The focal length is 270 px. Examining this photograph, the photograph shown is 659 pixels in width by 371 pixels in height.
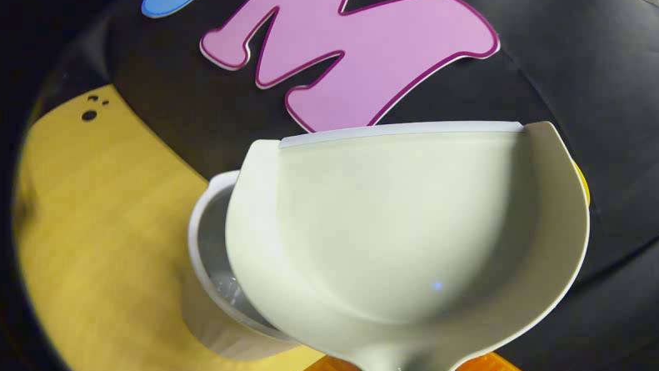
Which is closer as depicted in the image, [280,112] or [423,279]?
[423,279]

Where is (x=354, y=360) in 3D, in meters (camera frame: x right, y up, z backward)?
(0.005, -0.081, -0.088)

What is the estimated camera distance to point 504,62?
0.30 meters

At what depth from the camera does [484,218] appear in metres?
0.13

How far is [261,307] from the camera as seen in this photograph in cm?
11.5

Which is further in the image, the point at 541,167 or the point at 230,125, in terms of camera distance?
the point at 230,125

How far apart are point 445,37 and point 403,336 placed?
405mm

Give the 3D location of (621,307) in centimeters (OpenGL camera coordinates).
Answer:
(76.1, -36.4, -30.8)

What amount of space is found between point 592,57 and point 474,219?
43.8 cm

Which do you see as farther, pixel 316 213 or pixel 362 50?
pixel 362 50

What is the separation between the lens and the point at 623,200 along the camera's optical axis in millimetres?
301

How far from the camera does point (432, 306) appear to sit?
0.388 feet

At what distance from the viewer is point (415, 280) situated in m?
0.13

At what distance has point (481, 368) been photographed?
71 millimetres

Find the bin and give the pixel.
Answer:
(221, 302)

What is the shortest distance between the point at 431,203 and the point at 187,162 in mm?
587

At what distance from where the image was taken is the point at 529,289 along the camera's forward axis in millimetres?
91

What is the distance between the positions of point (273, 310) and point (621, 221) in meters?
0.71
